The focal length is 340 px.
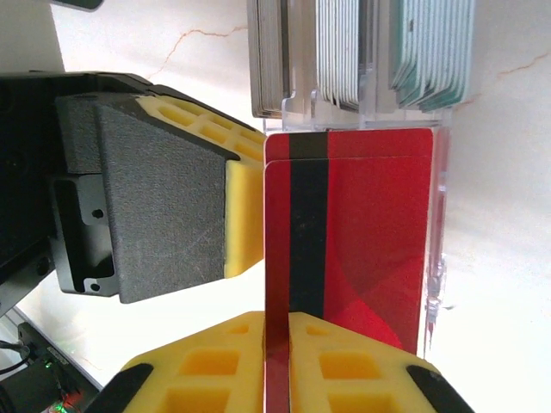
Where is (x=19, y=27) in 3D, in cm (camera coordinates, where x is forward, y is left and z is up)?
(9.8, 7.4, 5.2)

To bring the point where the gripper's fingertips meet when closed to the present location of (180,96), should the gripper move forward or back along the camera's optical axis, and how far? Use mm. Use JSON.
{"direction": "forward", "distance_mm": 25}

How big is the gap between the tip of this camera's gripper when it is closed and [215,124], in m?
0.064

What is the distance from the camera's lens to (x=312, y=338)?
7.4 centimetres

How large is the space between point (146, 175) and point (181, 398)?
0.051 meters

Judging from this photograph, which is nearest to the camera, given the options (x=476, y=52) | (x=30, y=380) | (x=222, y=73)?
(x=476, y=52)

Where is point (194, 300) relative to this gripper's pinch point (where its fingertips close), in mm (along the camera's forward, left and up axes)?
(200, 71, -48)

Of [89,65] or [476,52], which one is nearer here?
[476,52]

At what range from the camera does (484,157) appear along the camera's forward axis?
0.161 metres

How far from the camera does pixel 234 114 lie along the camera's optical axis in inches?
9.07

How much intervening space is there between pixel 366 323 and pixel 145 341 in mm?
320

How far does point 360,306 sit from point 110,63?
0.295 meters

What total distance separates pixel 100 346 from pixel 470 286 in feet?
1.339

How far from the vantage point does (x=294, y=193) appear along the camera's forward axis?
3.31 inches

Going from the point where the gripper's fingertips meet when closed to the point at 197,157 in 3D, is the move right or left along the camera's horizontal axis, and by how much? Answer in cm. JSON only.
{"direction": "left", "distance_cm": 2.0}

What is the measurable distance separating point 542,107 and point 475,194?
0.045 meters

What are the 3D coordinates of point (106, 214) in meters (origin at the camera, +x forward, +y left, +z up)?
(0.093, 0.046, -0.002)

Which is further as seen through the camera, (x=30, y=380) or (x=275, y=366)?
(x=30, y=380)

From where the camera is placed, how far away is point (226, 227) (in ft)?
0.295

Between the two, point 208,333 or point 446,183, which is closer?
point 208,333

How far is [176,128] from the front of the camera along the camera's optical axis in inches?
3.36

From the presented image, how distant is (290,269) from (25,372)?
0.523 m

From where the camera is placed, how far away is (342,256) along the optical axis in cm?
8.9

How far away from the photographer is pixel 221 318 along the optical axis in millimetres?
281

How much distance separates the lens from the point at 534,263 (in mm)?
159

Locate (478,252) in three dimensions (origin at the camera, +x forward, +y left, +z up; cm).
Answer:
(17.0, -10.4, -2.3)

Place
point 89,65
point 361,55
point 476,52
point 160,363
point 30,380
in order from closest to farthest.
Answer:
point 160,363, point 361,55, point 476,52, point 89,65, point 30,380
